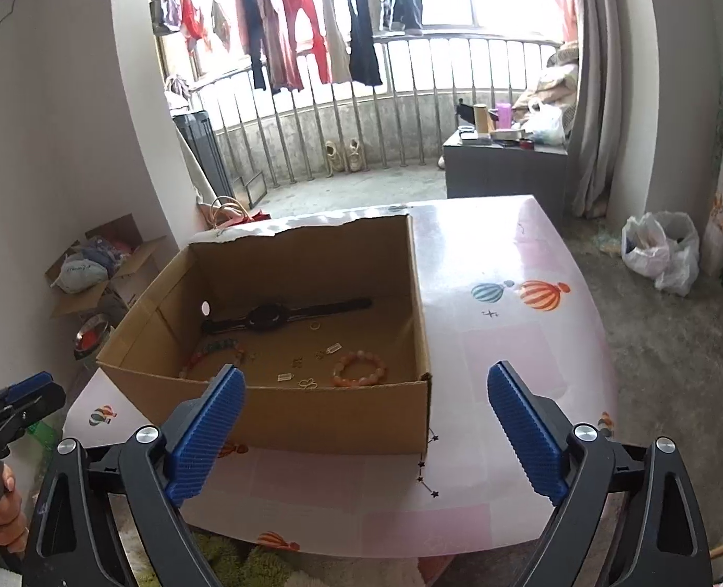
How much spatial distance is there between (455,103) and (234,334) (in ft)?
7.292

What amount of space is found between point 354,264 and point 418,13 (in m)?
1.721

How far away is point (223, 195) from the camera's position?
1669 millimetres

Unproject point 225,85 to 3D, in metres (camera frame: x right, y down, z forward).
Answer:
(-0.994, -1.496, 1.807)

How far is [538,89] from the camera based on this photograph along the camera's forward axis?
4.015 feet

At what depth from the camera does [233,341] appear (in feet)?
1.168

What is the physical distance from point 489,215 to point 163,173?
1.243 m

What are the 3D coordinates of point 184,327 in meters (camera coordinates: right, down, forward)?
(-0.215, 0.043, 0.344)

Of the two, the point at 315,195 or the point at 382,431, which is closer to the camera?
the point at 382,431

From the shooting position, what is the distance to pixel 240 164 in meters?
2.231

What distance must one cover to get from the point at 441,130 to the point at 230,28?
5.340ft

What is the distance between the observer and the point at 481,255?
417 mm

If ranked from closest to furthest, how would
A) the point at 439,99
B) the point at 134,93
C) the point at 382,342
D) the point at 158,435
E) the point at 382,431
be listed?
the point at 158,435
the point at 382,431
the point at 382,342
the point at 134,93
the point at 439,99

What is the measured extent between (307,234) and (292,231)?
0.017 metres

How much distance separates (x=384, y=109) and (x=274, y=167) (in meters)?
0.941

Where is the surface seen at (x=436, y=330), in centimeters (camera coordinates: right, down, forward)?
(7.8, 3.9, 33.0)

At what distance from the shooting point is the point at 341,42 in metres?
1.368

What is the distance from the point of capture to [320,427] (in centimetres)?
20.0

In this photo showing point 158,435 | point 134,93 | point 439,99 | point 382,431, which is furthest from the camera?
point 439,99

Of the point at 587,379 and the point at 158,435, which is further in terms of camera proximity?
the point at 587,379

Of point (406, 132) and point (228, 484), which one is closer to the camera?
point (228, 484)

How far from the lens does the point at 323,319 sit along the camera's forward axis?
0.368 m

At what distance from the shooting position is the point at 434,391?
26.9 cm
